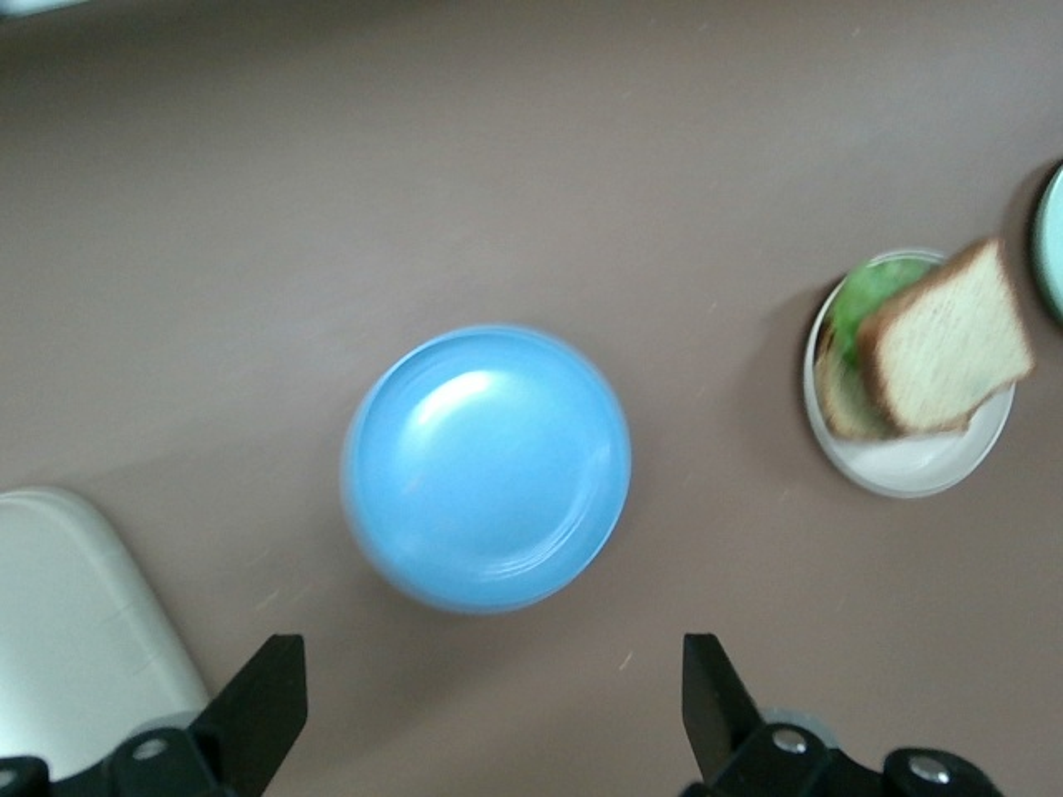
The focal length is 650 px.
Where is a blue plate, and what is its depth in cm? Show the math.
Location: (485, 469)
Opposite edges: (382, 573), (590, 365)
Span in pixels = √((590 − 382)² + (573 − 365)²) = 294 px
Physical span ≈ 21.2 cm
Depth = focal length × physical span ÷ span in pixels = 650 × 21.2 ÷ 294 = 46.9 cm
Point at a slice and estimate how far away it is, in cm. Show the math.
Location: (947, 344)
Opposite edges: (870, 400), (1018, 304)
Span in pixels = √((1018 − 870)² + (400 − 304)²) = 176 px
Physical span ≈ 13.4 cm
Depth = focal length × physical span ÷ span in pixels = 650 × 13.4 ÷ 176 = 49.5 cm
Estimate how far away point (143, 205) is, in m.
0.426
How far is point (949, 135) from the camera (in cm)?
55.0
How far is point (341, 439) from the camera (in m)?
0.455
